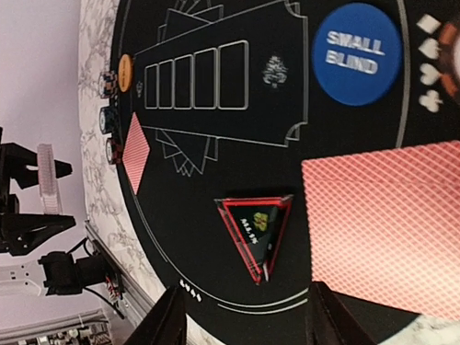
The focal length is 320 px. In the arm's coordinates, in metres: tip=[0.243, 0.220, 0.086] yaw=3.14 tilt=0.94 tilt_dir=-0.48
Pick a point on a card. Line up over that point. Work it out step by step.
Card: pixel (393, 243)
Going straight down, the gripper lands at: (367, 235)
Offset right in the image ≈ 0.014 m
Offset up in the image ≈ 0.000 m
Image right, in the arm's axes = (cos(yaw), sin(yaw)) = (cos(3.14), sin(3.14)) = (-1.000, 0.002)
Image up, in the arm's axes = (-sin(yaw), cos(yaw)) = (-0.002, -1.000)
Move = offset right × image right + offset up × image up = 0.014 × (-1.000, 0.002) + 0.000 × (-0.002, -1.000) = (-0.014, 0.000) m
Target = tip + move = (0.243, 0.220) + (-0.014, 0.000) = (0.229, 0.220) m
Length of the move = √((-0.014)² + 0.000²) = 0.014 m
Already lined up (within 0.02 m)? 0.014 < 0.02, so yes
